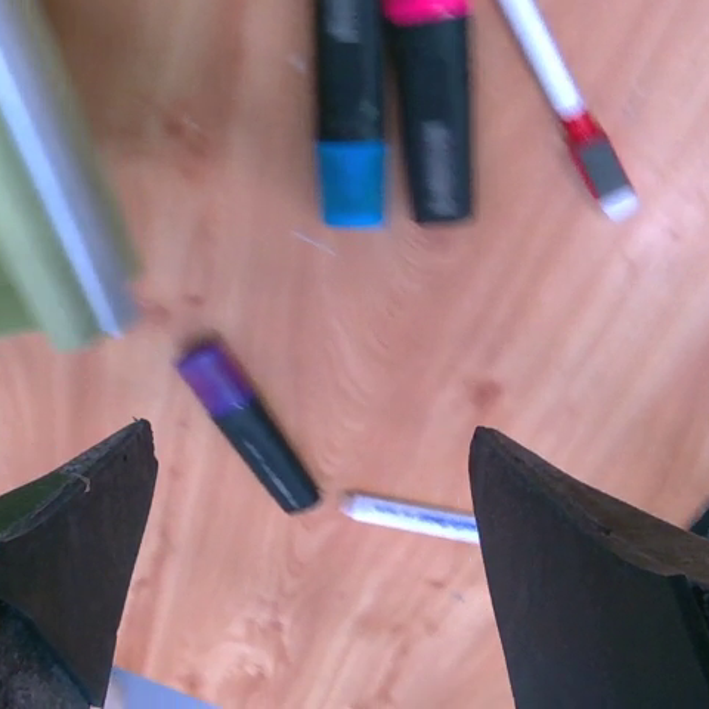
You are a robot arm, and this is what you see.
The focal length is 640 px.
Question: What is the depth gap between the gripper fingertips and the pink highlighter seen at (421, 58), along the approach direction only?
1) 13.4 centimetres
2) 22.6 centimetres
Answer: 1) 13.4 centimetres

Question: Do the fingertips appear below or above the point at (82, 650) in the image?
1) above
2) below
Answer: 1) above

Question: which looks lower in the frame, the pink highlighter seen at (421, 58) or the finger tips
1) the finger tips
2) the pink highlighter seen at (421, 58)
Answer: 1) the finger tips

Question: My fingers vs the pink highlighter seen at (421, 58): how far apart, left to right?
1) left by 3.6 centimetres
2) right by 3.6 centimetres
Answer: 2) right by 3.6 centimetres

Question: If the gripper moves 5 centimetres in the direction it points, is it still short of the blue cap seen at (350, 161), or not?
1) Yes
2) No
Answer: 1) Yes

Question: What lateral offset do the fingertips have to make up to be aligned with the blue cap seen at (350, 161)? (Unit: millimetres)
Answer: Right by 13 millimetres

